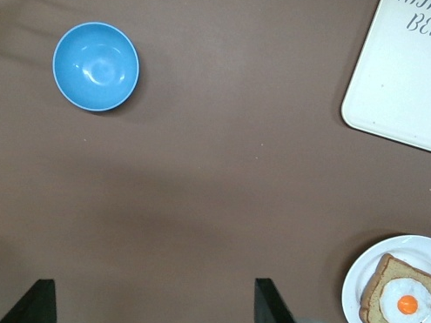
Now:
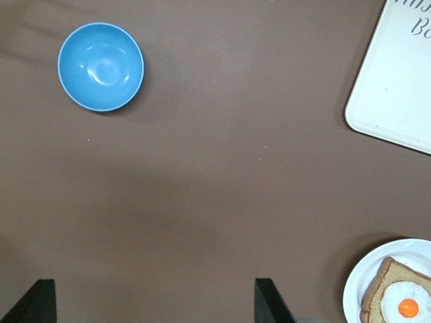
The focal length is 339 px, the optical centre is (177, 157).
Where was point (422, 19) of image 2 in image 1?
[418, 15]
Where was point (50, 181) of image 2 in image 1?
[47, 182]
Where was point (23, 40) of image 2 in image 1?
[19, 41]
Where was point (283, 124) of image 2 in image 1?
[279, 121]
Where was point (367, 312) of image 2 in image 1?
[367, 309]
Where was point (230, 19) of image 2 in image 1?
[225, 17]
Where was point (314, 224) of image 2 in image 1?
[312, 221]
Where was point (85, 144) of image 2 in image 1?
[82, 145]
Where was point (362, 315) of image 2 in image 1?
[361, 312]
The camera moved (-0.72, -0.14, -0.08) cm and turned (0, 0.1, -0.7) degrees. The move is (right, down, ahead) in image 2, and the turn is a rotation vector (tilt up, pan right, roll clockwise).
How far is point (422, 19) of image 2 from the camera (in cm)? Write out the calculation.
Match in image 1: (418, 15)
Lens distortion: small
Without the rotation = (418, 15) rotated by (0, -0.1, 0.7) degrees = (419, 18)
Parallax in x = 419 − 422 = -3 px, too small to triangulate
Depth ≈ 54.1 cm
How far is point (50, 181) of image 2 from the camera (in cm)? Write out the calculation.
Match in image 1: (47, 182)
Lens distortion: small
Without the rotation = (47, 182) rotated by (0, -0.1, 0.7) degrees = (46, 180)
Parallax in x = 46 − 50 = -4 px, too small to triangulate
Depth ≈ 60.0 cm
